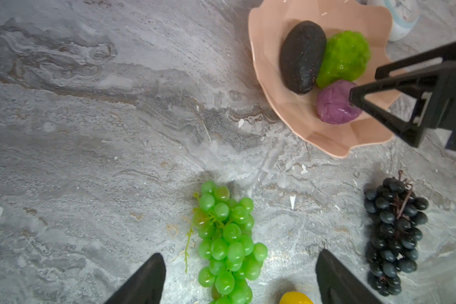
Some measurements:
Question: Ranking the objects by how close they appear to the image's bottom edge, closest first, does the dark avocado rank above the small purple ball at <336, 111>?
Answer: No.

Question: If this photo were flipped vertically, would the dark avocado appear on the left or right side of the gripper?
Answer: Right.

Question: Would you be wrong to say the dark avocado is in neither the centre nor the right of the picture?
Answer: Yes.

